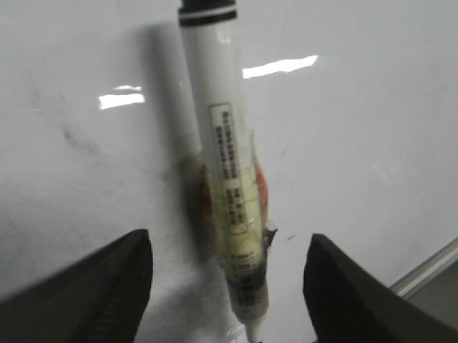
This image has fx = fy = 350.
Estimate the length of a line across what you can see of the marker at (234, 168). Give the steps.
Physical span ≈ 1.4 cm
Endpoints: (207, 173), (255, 166)
Apparent span = √((255 − 207)² + (173 − 166)²) = 49 px
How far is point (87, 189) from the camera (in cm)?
9.9
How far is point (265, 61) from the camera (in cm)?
12.1
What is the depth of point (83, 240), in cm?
10.3
